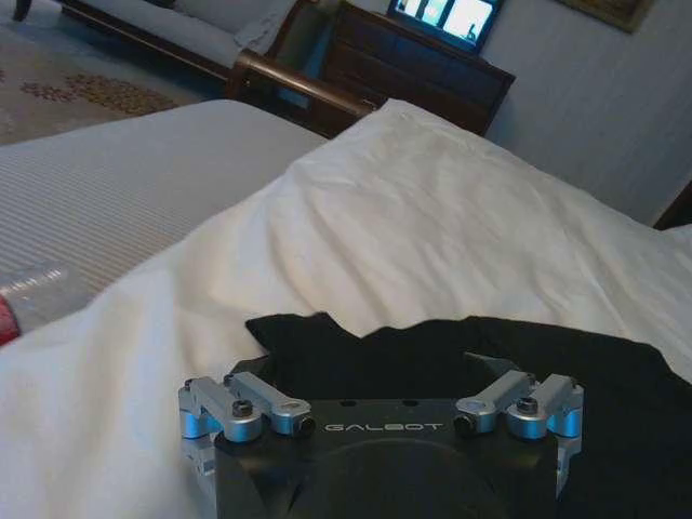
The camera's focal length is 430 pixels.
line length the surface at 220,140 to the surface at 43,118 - 48.1 inches
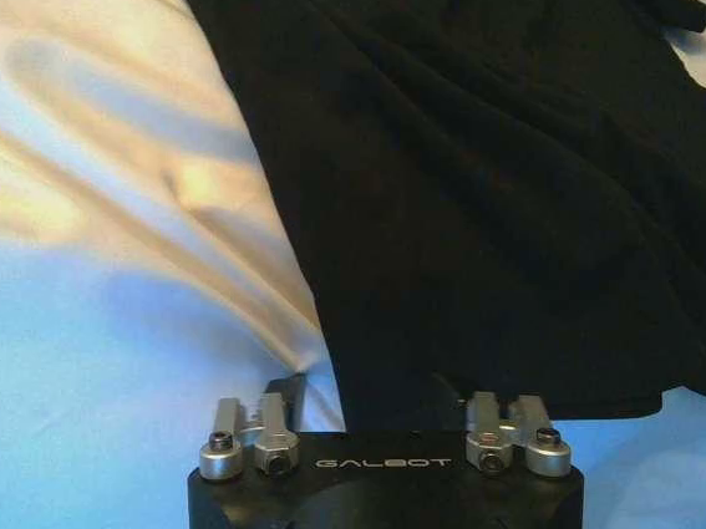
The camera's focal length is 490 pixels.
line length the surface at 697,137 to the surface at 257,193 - 12.9 inches
